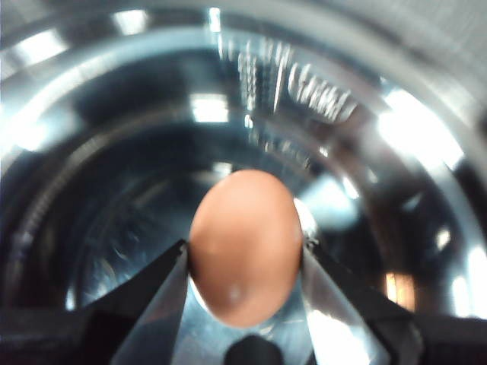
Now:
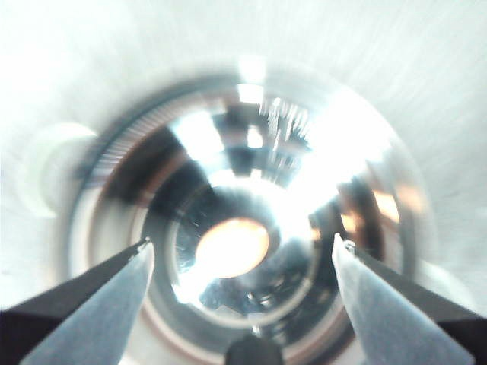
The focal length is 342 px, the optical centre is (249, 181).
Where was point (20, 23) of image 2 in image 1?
out of view
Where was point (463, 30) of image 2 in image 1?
out of view
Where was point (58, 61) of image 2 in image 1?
out of view
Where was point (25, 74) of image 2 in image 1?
out of view
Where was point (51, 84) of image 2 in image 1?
out of view
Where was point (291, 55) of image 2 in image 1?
out of view
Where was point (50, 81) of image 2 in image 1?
out of view
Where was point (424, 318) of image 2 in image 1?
on the gripper
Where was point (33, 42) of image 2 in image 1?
out of view
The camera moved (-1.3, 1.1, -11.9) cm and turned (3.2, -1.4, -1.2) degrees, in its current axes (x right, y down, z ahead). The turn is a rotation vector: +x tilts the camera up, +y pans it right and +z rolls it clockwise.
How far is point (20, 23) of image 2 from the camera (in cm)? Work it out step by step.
Same point in image 1: out of view, so can't triangulate
Depth by eye ≈ 39.5 cm
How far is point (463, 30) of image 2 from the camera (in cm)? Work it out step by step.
Same point in image 1: out of view, so can't triangulate
Depth by eye ≈ 36.2 cm
